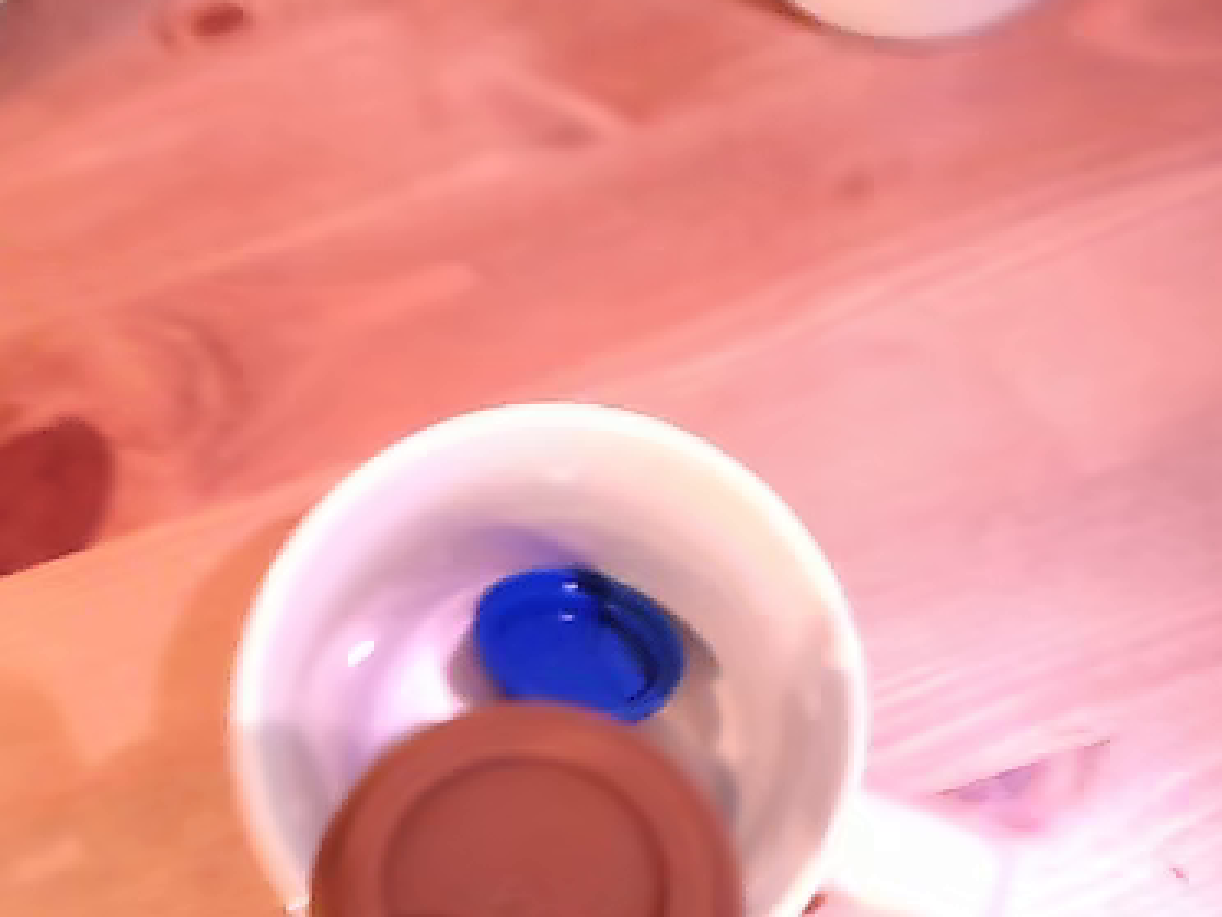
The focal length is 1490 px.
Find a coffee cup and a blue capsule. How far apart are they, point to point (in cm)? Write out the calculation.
Coffee cup: at (385, 566), depth ~ 23.3 cm
Blue capsule: at (573, 642), depth ~ 26.3 cm
Offset across the image ~ 3.4 cm
Depth offset = 26.3 - 23.3 = 3.0 cm
Distance = sqrt(offset across the image**2 + depth offset**2) = sqrt(3.4**2 + 3.0**2) = 4.5 cm
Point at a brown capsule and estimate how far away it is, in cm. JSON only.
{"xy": [527, 915], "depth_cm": 9.2}
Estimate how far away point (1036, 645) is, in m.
0.274
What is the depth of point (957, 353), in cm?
28.4
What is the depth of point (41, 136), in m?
0.306
